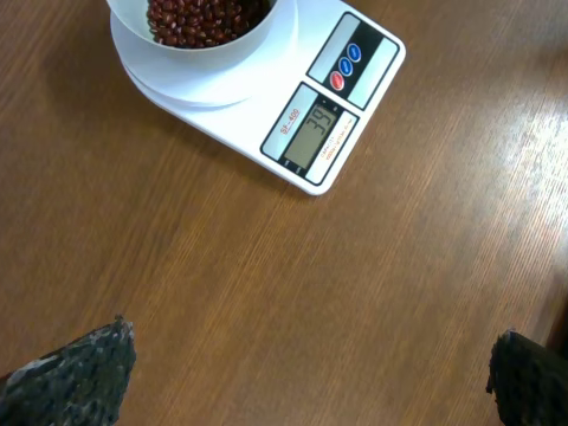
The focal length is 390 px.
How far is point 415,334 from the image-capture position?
0.974ft

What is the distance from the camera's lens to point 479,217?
0.308 meters

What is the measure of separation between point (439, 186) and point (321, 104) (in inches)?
4.72

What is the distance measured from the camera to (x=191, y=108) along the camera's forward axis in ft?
0.999

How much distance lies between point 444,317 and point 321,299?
0.100m

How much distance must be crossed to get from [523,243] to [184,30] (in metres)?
0.316

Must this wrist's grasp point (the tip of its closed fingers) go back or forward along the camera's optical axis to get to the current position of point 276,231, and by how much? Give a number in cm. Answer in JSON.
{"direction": "forward", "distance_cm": 21.8}

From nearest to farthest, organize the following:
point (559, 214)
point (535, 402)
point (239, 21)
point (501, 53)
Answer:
point (535, 402) < point (239, 21) < point (559, 214) < point (501, 53)

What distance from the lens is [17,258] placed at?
31.9cm

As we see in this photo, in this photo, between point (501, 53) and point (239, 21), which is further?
point (501, 53)

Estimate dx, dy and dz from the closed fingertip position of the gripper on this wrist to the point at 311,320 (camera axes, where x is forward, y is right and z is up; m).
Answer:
(0.207, 0.015, -0.050)

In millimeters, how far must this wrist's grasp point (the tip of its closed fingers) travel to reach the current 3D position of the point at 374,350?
224

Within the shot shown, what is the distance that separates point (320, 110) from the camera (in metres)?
0.307

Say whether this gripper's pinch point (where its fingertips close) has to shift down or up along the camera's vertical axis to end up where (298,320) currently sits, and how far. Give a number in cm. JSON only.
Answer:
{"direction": "down", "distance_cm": 5.0}

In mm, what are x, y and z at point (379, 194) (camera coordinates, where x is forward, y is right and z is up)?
(314, 80, 15)

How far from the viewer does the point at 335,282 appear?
30.5 centimetres

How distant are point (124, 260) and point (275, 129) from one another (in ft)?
0.517

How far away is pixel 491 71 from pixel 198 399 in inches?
14.49

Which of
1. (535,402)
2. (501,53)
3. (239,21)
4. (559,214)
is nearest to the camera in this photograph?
(535,402)

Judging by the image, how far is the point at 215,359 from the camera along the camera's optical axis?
30.1 cm

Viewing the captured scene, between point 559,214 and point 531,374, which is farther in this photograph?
point 559,214

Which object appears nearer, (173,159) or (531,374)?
(531,374)

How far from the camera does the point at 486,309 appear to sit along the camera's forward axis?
0.297 metres

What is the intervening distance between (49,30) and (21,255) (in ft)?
0.632

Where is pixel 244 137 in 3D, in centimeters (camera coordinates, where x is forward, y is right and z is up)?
(30.1, -3.0, 5.8)

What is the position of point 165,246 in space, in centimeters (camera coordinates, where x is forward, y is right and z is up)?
(31.5, -9.4, -2.7)

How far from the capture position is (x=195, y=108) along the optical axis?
0.998ft
